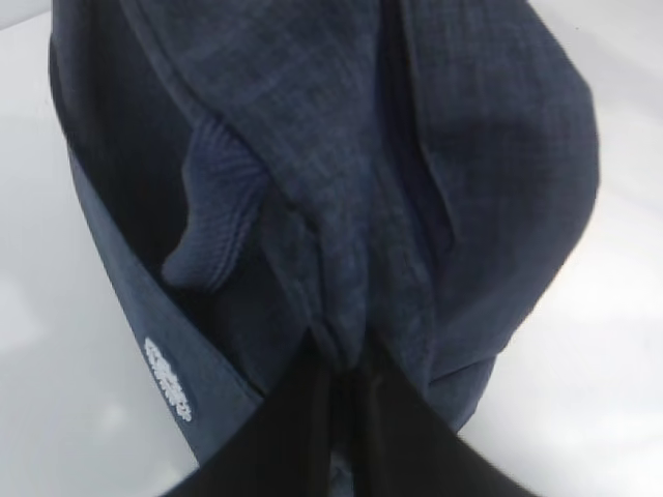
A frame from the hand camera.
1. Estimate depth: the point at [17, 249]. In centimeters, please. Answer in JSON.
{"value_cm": 26.0}
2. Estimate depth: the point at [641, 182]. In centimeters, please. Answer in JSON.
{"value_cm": 35.6}
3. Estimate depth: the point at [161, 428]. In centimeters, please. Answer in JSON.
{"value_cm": 22.4}
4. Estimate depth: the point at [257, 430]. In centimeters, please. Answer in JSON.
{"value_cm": 7.7}
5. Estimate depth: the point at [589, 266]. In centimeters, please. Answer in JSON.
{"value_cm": 31.0}
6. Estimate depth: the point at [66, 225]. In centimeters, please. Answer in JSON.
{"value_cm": 27.1}
